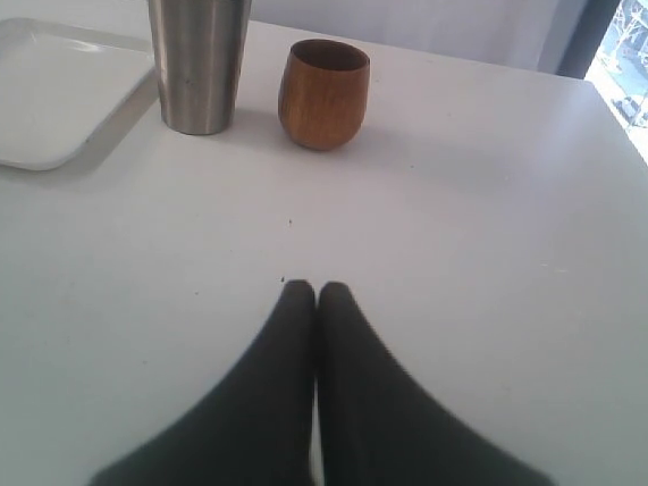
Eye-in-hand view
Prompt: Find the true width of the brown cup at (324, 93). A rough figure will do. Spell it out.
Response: Three inches

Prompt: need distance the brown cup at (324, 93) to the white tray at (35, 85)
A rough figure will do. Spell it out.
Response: Eleven inches

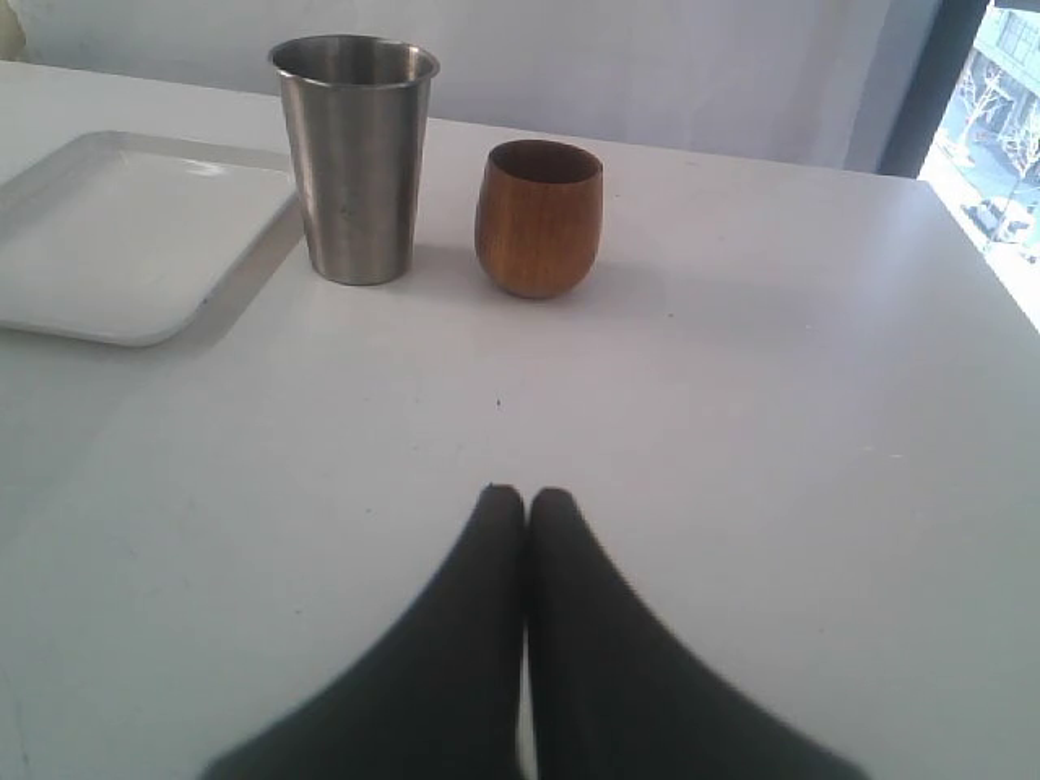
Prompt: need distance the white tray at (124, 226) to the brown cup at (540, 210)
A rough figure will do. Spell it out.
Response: Eleven inches

